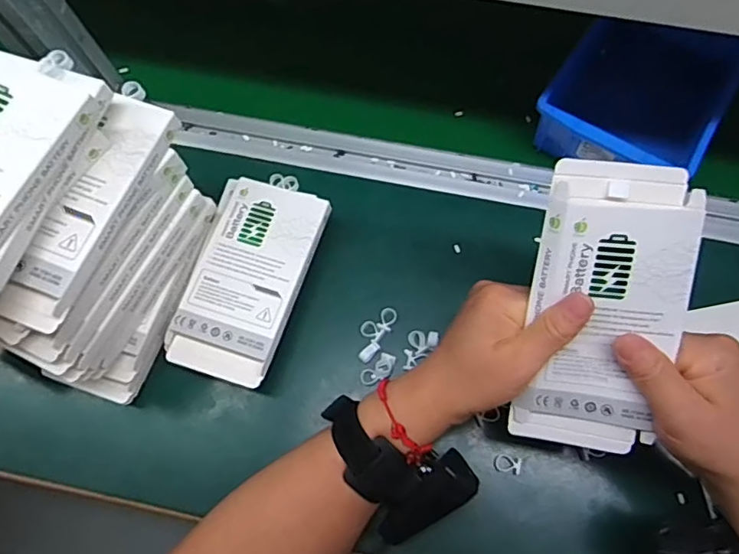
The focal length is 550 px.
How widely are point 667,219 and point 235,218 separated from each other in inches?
12.06

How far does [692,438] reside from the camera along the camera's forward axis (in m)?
0.29

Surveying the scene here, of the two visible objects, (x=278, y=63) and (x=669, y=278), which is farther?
(x=278, y=63)

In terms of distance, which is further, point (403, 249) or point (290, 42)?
point (290, 42)

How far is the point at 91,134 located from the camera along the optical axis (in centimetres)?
33.8

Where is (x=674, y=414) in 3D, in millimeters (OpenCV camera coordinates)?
(168, 76, 291)

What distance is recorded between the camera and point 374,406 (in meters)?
0.34

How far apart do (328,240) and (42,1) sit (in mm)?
267

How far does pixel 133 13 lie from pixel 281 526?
82.1 centimetres

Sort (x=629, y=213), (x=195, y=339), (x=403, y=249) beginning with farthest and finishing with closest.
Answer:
(x=403, y=249)
(x=195, y=339)
(x=629, y=213)

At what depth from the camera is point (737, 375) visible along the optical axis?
0.961ft

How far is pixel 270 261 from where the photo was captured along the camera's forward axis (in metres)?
0.42

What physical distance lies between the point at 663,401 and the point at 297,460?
0.22m

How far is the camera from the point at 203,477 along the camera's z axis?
0.42 metres

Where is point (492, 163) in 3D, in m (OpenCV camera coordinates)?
(0.112, -0.103, 0.492)

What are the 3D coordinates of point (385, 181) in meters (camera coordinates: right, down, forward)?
(0.015, -0.086, 0.496)

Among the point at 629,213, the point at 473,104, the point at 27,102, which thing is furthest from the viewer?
the point at 473,104

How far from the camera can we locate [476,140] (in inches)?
20.71

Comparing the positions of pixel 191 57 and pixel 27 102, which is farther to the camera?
pixel 191 57

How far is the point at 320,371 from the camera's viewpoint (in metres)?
0.43

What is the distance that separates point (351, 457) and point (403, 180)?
0.26 metres

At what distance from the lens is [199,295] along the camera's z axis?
0.42 meters

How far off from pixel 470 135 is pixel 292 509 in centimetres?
36.7
